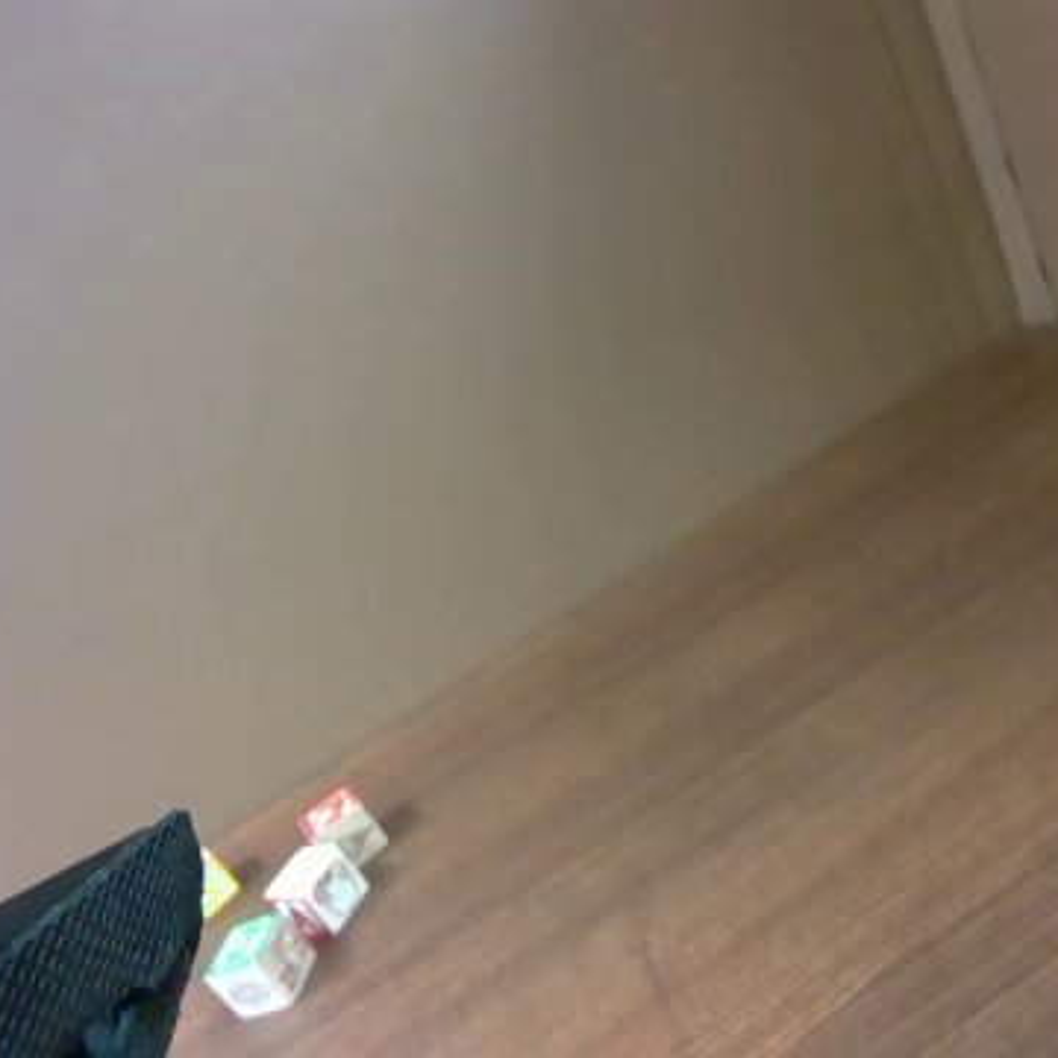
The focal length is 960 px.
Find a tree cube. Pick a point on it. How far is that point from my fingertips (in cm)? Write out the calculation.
Where the fingertips would meet: at (659, 876), depth ≈ 9.5 cm
Tree cube: at (263, 965), depth ≈ 41.5 cm
Ahead = object depth - fingertip depth = 41.5 - 9.5 = 32.0 cm
Right of the fingertips ≈ -17.4 cm
Down from the fingertips ≈ 15.8 cm
Straight-line distance = √(ahead² + right² + down²) = √(32.0² + (-17.4)² + 15.8²) = 39.7 cm
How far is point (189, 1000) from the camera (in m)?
0.458
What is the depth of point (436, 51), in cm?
54.3
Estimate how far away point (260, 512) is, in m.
0.567
